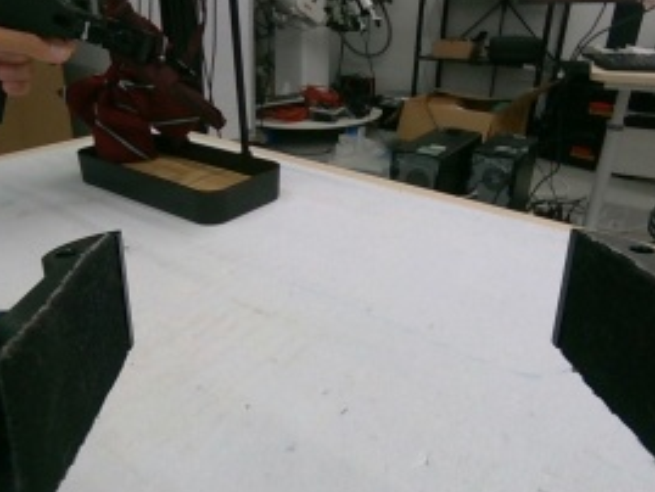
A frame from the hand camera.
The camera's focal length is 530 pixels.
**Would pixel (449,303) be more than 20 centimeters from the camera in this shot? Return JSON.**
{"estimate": true}

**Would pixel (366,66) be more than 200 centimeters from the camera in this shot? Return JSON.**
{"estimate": true}

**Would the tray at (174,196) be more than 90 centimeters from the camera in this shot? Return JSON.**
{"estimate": false}

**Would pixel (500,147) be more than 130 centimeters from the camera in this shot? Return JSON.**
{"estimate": true}

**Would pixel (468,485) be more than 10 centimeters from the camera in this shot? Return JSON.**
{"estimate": true}

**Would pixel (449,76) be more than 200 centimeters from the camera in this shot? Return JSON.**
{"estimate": true}

